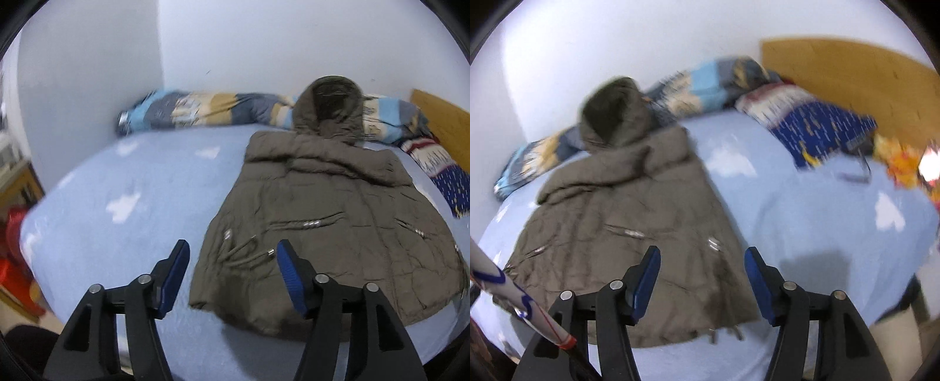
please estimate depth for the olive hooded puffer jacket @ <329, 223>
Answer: 24.0 centimetres
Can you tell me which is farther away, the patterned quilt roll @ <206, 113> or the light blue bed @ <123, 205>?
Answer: The patterned quilt roll
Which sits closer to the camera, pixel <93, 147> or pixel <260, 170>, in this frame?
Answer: Pixel <260, 170>
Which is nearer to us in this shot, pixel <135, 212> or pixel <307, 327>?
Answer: Pixel <307, 327>
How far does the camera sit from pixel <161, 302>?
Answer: 6.3 centimetres
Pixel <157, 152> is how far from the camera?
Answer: 56.0 centimetres
